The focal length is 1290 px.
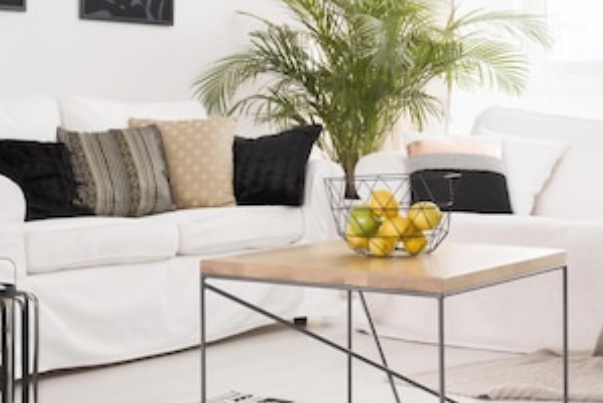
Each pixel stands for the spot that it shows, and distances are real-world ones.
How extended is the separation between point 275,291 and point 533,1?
2.35m

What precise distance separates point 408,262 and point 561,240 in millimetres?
1544

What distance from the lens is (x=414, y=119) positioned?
19.5 feet

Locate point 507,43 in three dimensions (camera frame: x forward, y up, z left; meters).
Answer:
(6.18, 0.77, -1.00)

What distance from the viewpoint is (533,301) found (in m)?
4.19

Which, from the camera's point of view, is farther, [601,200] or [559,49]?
[559,49]

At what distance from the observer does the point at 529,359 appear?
4.05 meters

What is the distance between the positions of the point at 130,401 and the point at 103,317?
0.51 metres

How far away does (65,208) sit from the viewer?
14.1 ft

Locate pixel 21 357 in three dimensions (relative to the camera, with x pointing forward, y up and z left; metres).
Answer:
(3.43, -0.41, 0.74)

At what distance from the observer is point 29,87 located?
211 inches

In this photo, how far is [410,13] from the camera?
5.72 metres

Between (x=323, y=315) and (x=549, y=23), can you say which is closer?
(x=323, y=315)

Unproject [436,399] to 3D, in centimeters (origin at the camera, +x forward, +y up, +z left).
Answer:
(361, -55, -38)

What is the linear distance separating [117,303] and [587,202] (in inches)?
73.3

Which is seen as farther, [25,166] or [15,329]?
[25,166]

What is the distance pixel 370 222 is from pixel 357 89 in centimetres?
289

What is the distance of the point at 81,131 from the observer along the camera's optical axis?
462cm

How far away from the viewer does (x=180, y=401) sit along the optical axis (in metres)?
3.61

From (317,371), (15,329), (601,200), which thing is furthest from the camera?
(601,200)

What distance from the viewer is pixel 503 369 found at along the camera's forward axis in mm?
3905

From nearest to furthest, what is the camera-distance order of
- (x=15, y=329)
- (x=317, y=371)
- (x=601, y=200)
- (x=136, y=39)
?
(x=15, y=329) → (x=317, y=371) → (x=601, y=200) → (x=136, y=39)

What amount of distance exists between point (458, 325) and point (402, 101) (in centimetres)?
161
